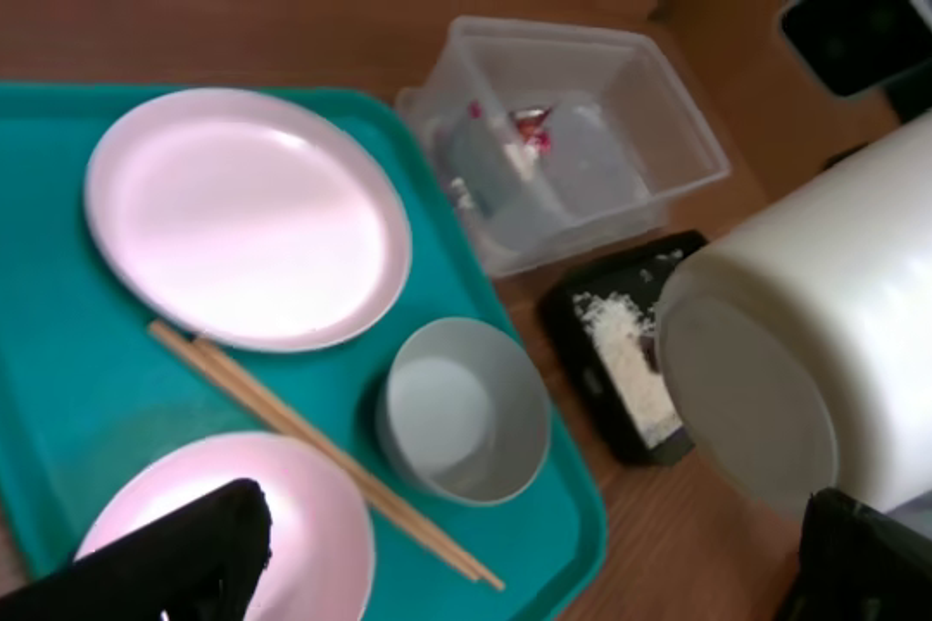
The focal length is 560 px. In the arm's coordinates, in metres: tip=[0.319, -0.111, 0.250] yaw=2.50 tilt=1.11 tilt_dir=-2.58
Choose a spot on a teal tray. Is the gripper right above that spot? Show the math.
Teal tray: at (97, 404)
Where the gripper would land: (221, 592)
Offset right in the image ≈ -0.078 m
Offset up in the image ≈ 0.080 m
Image right, in the arm's axes = (cos(yaw), sin(yaw)) = (cos(2.50), sin(2.50)) = (-0.801, 0.598)
Image up, in the arm's axes = (-sin(yaw), cos(yaw)) = (-0.598, -0.801)
Move = offset right × image right + offset up × image up = -0.078 × (-0.801, 0.598) + 0.080 × (-0.598, -0.801) = (0.015, -0.111) m
New position = tip + move = (0.319, -0.111) + (0.015, -0.111) = (0.334, -0.222) m
Distance to move = √(0.015² + (-0.111)²) = 0.112 m
Lined up (within 0.02 m)? 0.112 ≥ 0.02, so no
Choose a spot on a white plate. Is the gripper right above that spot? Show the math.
White plate: at (251, 226)
Where the gripper would land: (221, 592)
Offset right in the image ≈ -0.040 m, after correcting for the viewing angle (in raw pixels, the point is right of the landing spot)
Offset up in the image ≈ 0.206 m
Image right, in the arm's axes = (cos(yaw), sin(yaw)) = (cos(2.50), sin(2.50)) = (-0.801, 0.598)
Image up, in the arm's axes = (-sin(yaw), cos(yaw)) = (-0.598, -0.801)
Move = offset right × image right + offset up × image up = -0.040 × (-0.801, 0.598) + 0.206 × (-0.598, -0.801) = (-0.091, -0.189) m
New position = tip + move = (0.319, -0.111) + (-0.091, -0.189) = (0.228, -0.300) m
Distance to move = √((-0.091)² + (-0.189)²) = 0.210 m
Lined up (within 0.02 m)? 0.210 ≥ 0.02, so no
